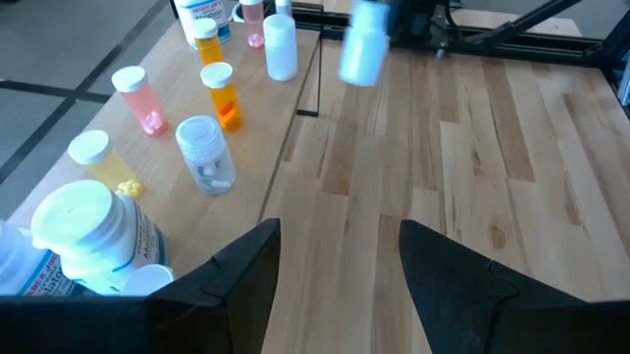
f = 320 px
Q1. Please check if the white ribbed cap at (x=200, y=138)'s width goes beyond 0.5 in. Reply YES or NO.
A1. YES

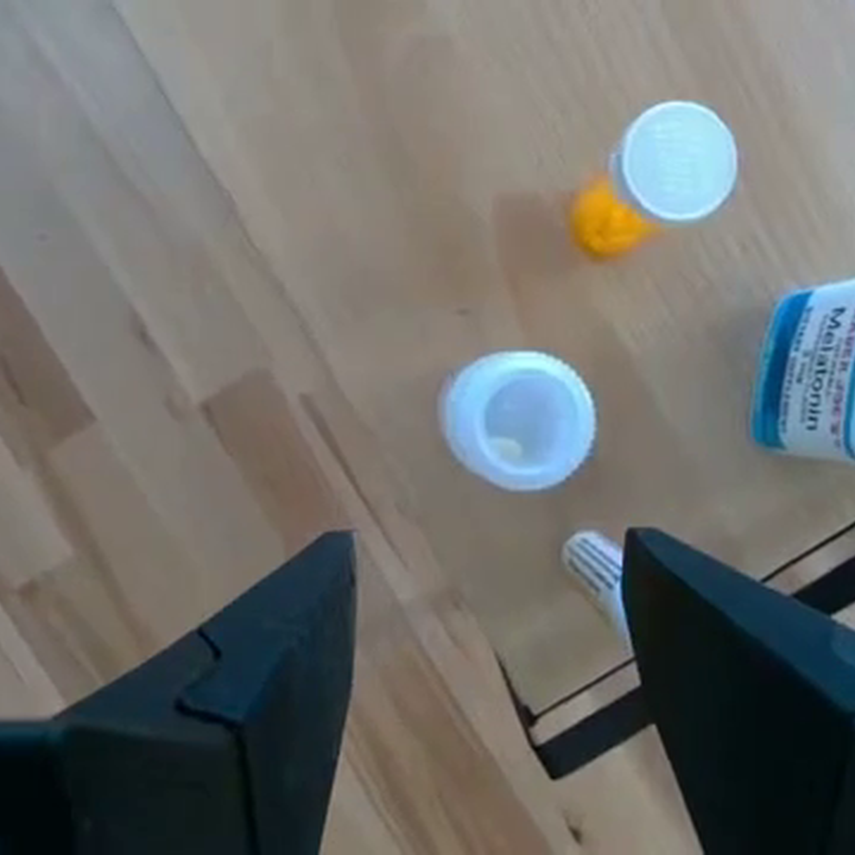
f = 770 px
Q2. Please check if the small bottle at (x=668, y=181)'s width goes beyond 1.9 in. Reply YES or NO.
A2. NO

